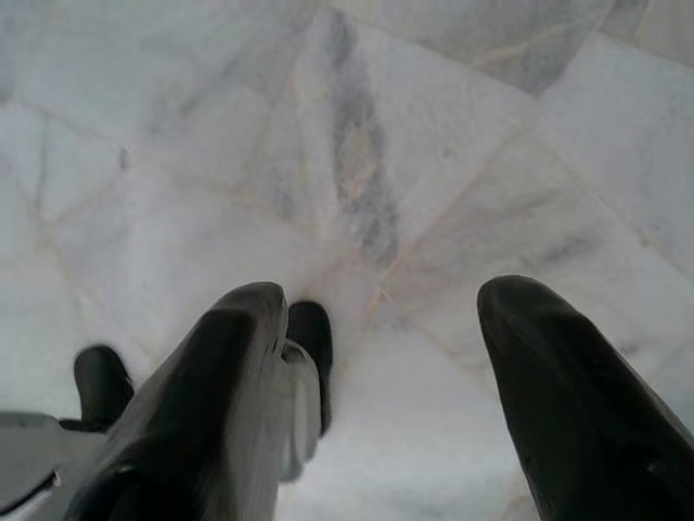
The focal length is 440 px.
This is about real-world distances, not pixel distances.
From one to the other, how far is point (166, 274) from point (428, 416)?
0.433 meters

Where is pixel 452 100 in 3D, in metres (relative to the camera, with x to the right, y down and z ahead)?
(0.152, -0.219, 0.625)

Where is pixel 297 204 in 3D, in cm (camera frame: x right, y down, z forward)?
(-7.0, -7.2, 63.5)

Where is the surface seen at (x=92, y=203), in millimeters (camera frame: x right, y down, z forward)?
(-375, -75, 649)

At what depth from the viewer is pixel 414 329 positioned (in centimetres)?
62.3

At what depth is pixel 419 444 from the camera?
62.6 cm

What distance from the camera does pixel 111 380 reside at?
1.993 ft

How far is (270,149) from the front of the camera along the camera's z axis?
63.8cm

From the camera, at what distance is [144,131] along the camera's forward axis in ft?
2.122

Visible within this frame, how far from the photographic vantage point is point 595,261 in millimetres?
624

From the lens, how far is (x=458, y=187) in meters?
0.626

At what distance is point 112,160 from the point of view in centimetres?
64.8

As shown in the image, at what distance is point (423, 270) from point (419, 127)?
0.204m

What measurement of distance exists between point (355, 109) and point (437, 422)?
1.522 feet

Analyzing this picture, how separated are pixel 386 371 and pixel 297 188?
0.292 metres

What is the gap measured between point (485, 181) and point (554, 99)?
0.152 m

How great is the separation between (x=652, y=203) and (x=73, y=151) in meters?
0.843

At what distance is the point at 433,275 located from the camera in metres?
0.624
